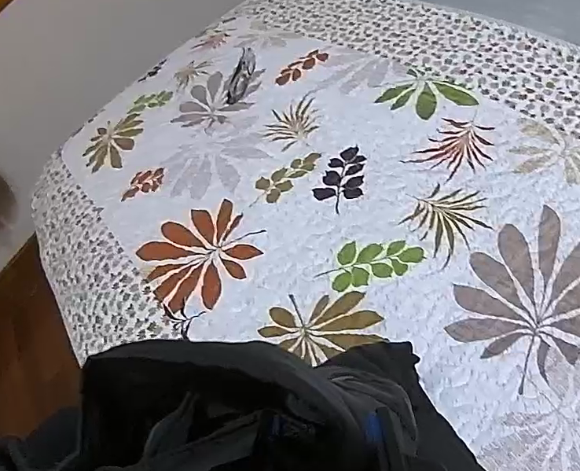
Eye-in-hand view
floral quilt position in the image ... (521, 252)
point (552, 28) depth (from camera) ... 24in
